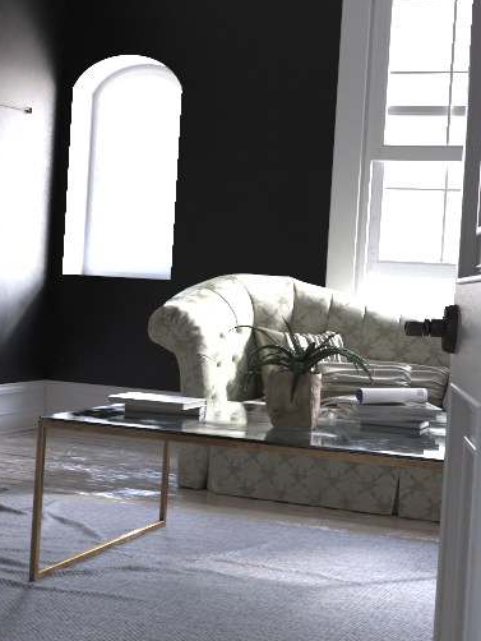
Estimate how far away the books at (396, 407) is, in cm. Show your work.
Opposite edges: (351, 407), (442, 408)
True span: about 34.0 cm
Span in pixels = sqrt((442 - 351)^2 + (408 - 407)^2) = 91 px
Focal length: about 1130 px
Depth = focal length * true span / span in pixels = 1130 * 34.0 / 91 = 422.2 cm
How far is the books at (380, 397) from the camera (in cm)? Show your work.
Opposite edges: (322, 399), (427, 399)
True span: about 39.5 cm
Span in pixels = 427 - 322 = 105 px
Depth = focal length * true span / span in pixels = 1130 * 39.5 / 105 = 425.1 cm
